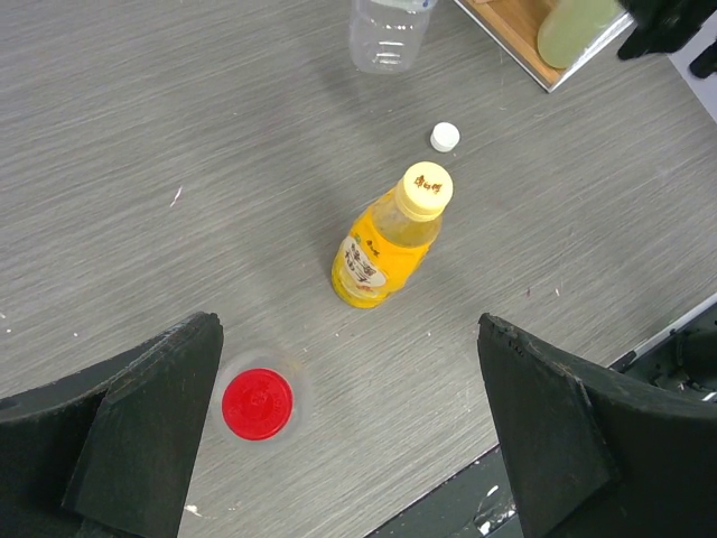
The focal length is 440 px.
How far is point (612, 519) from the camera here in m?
0.07

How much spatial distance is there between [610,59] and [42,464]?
0.72 m

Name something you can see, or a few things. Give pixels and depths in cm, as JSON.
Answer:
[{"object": "loose white cap", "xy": [445, 138], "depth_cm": 50.0}, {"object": "red cap", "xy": [257, 404], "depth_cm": 35.0}, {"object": "yellow-orange bottle", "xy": [381, 252], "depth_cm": 30.1}]

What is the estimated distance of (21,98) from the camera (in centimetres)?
44.3

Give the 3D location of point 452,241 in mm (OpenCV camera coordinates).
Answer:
(101, -33, 482)

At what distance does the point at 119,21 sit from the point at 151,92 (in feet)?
0.32

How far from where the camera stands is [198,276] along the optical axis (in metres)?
0.43

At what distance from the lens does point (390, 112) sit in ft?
1.67

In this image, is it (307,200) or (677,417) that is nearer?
(677,417)

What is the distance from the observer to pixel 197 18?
0.50 m

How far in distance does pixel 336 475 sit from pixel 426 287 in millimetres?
204

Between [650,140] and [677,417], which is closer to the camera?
[677,417]

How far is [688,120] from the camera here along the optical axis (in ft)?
1.92

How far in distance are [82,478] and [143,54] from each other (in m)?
0.52

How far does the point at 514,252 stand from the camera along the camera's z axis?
49.2cm

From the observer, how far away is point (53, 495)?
68mm

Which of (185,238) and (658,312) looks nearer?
(185,238)

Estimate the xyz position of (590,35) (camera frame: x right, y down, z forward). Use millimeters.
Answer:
(264, -269, 496)
